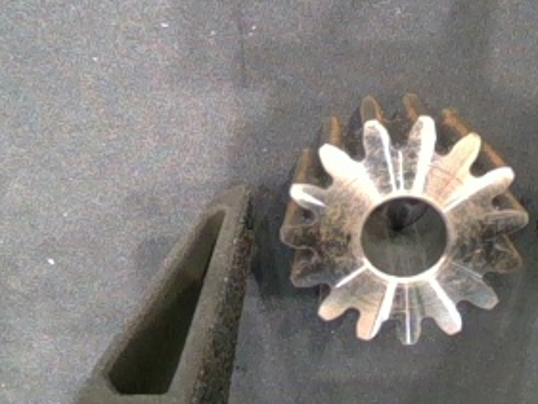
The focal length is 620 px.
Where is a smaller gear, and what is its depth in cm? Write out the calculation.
Pixel: (399, 223)
Endpoints: (320, 145), (481, 307)
Size in the image = √((481 − 320)² + (307 − 145)²) = 228 px
Actual size ≈ 4.0 cm
Distance from the camera = focal length × actual size / size in the image = 620 × 4.0 / 228 = 10.9 cm
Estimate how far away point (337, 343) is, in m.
0.143
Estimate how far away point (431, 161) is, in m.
0.100
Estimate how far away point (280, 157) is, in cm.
12.7
